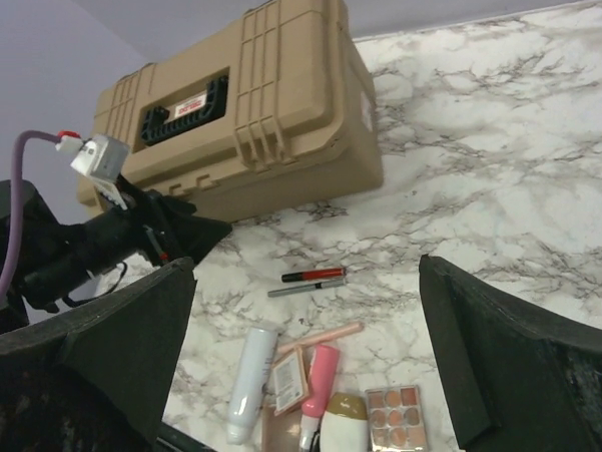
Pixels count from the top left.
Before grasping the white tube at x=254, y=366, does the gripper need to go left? Yes.
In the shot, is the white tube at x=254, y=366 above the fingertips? No.
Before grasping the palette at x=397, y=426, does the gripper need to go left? No.
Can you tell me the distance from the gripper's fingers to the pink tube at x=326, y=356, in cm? Approximately 39.3 centimeters.
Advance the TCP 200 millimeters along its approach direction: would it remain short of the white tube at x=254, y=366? No.
